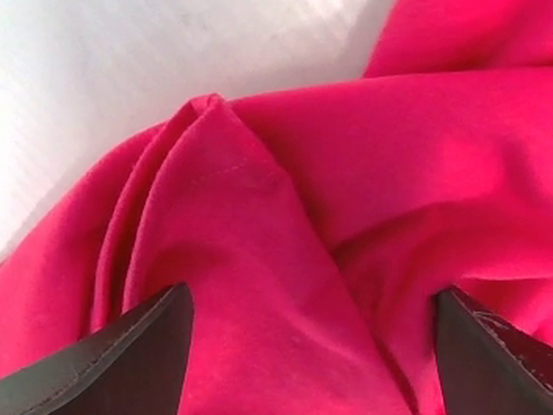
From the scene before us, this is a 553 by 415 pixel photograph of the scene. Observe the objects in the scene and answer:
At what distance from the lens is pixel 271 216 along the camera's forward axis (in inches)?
5.76

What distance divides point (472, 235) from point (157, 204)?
0.073m

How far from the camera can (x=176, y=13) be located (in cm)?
15.5

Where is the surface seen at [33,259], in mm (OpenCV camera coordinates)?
(-65, 14, 168)

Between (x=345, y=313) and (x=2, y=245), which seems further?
(x=2, y=245)

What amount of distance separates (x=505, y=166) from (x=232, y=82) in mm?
72

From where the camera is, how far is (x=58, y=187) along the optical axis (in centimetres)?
18.3

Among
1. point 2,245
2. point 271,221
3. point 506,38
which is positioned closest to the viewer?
point 506,38

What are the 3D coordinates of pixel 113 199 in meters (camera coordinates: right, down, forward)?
(-0.041, -0.002, 0.158)

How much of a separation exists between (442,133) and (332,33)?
0.135 ft

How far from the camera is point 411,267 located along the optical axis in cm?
14.6

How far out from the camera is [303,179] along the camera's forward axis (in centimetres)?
14.3

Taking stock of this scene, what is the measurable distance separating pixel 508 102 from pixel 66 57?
0.365 ft

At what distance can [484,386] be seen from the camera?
10.3 centimetres

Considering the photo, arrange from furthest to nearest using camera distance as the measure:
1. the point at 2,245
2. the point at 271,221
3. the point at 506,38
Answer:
the point at 2,245 → the point at 271,221 → the point at 506,38

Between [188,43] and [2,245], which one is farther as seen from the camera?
[2,245]

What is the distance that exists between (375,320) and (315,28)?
0.074 meters

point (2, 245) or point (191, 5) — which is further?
point (2, 245)

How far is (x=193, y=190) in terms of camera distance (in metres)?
0.146

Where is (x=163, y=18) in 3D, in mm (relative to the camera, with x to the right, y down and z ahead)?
(-28, -47, 156)

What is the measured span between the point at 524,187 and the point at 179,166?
0.077 meters

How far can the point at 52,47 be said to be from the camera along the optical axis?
164 millimetres

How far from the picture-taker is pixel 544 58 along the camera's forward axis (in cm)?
12.5
